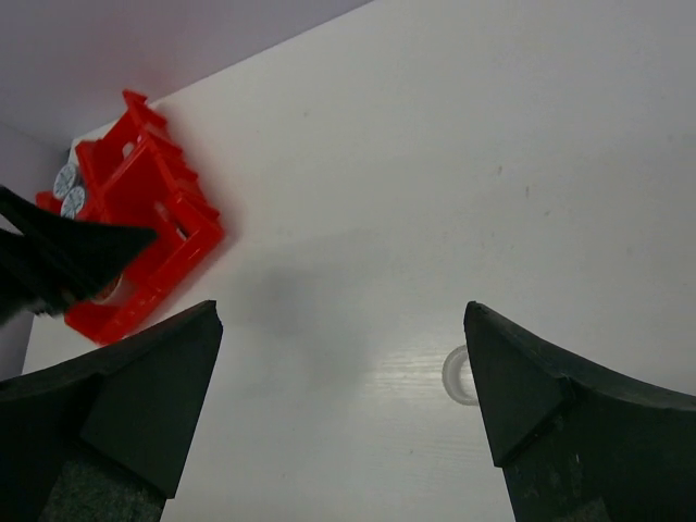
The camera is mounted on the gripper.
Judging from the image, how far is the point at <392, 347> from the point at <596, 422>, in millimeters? 364 mm or so.
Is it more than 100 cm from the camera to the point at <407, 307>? No.
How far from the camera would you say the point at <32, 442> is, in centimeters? Close to 6.5 cm.
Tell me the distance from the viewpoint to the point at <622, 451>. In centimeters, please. Its depth is about 6.0 cm.
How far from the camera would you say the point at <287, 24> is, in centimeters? It's roughly 60.9 cm from the lens.
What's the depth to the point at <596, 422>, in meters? The point at <596, 422> sits about 0.067 m away.
